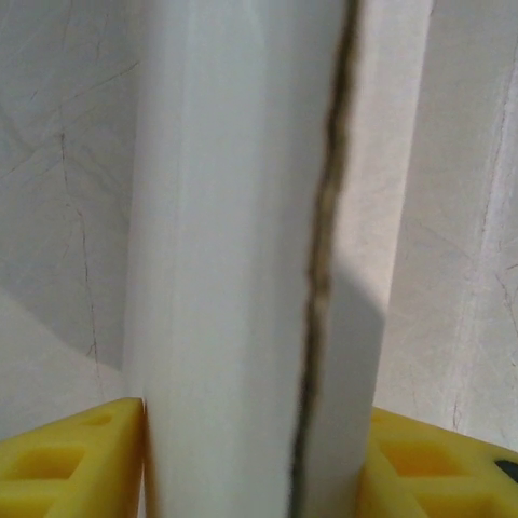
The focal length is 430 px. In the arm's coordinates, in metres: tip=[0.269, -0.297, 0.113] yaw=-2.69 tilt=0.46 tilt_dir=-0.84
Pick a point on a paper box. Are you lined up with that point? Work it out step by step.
Paper box: at (233, 270)
Where the gripper would land: (230, 420)
Gap right in the image ≈ 0.004 m
Gap up in the image ≈ 0.034 m
Image right, in the arm's axes = (cos(yaw), sin(yaw)) = (cos(-2.69), sin(-2.69)) = (-0.900, -0.436)
Image up, in the arm's axes = (-sin(yaw), cos(yaw)) = (0.436, -0.900)
Move = gap right × image right + gap up × image up = 0.004 × (-0.900, -0.436) + 0.034 × (0.436, -0.900) = (0.011, -0.032) m
Target = tip + move = (0.269, -0.297) + (0.011, -0.032) = (0.280, -0.329) m
Distance to move = √(0.011² + (-0.032)²) = 0.034 m
Lined up (within 0.02 m)? 0.034 ≥ 0.02, so no
